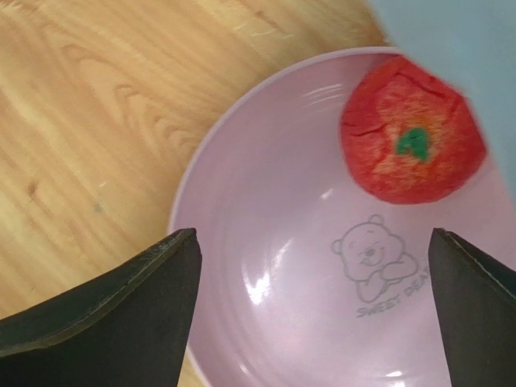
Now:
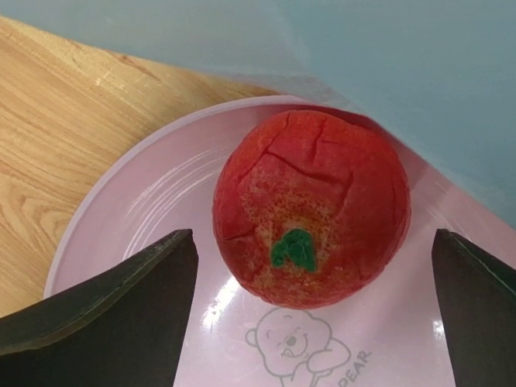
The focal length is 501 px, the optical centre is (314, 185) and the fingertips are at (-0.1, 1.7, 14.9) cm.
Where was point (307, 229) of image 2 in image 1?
[425, 129]
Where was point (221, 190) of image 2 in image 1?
[357, 99]
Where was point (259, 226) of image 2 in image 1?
[388, 124]
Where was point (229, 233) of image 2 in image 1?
[362, 129]
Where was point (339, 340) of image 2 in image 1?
[410, 255]
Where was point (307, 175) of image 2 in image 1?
[428, 92]
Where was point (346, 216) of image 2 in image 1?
[454, 124]
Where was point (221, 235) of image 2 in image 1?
[350, 133]
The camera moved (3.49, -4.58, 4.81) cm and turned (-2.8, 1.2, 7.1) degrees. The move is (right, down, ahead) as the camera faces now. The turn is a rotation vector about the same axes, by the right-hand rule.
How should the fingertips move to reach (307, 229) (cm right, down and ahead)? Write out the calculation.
In image 1: (425, 129)
Lens distortion: small
With the camera's turn undone = (425, 129) rotated by (2.8, -1.2, -7.1) degrees = (406, 92)
Disparity in y = 92 - 229 = -137 px
Pixels from centre = 92 - 185 = -93 px
Depth = (focal length · move down - pixels from centre · move ahead) / disparity = (501 · (-4.58) - (-93) · 4.81) / (-137) = (-2294.58 - (-447.33)) / (-137) = -1847.25 / (-137) = 13.5 cm
Right of the camera = (x - centre x) · depth / focal length = (307 - 314) · 13.5 / 501 = -0.2 cm
Down from the camera = (y - centre y) · depth / focal length = (229 - 185) · 13.5 / 501 = 1.2 cm
Offset = (right, down, depth) - fingertips = (-0.2, 1.2, 13.5) - (-0.1, 1.7, 14.9) = (-0.1, -0.5, -1.4) cm
If I closed now, would that point be between the fingertips? maybe
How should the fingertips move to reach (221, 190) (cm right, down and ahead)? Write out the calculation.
In image 1: (357, 99)
Lens distortion: small
With the camera's turn undone = (357, 99) rotated by (2.8, -1.2, -7.1) degrees = (334, 70)
Disparity in y = 70 - 190 = -120 px
Pixels from centre = 70 - 185 = -115 px
Depth = (focal length · move down - pixels from centre · move ahead) / disparity = (501 · (-4.58) - (-115) · 4.81) / (-120) = (-2294.58 - (-553.15)) / (-120) = -1741.43 / (-120) = 14.5 cm
Right of the camera = (x - centre x) · depth / focal length = (221 - 314) · 14.5 / 501 = -2.7 cm
Down from the camera = (y - centre y) · depth / focal length = (190 - 185) · 14.5 / 501 = 0.1 cm
Offset = (right, down, depth) - fingertips = (-2.7, 0.1, 14.5) - (-0.1, 1.7, 14.9) = (-2.6, -1.6, -0.4) cm
If I closed now, would that point be between the fingertips? maybe
